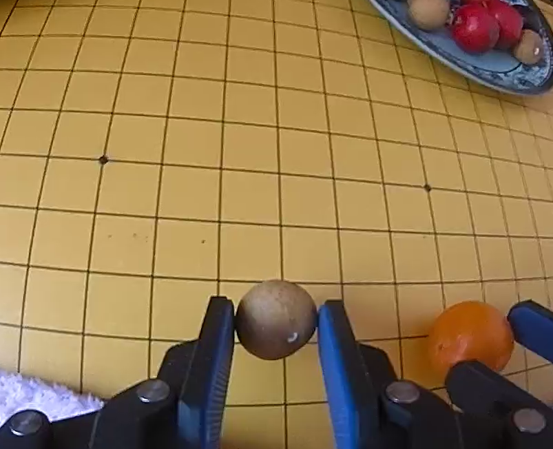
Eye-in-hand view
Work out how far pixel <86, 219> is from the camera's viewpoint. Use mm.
146 millimetres
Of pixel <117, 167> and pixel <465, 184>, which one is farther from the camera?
pixel <465, 184>
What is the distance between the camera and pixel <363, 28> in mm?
217 millimetres
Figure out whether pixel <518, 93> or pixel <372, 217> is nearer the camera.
pixel <372, 217>
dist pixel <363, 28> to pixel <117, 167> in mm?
155 millimetres
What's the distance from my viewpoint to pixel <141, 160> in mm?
159 millimetres
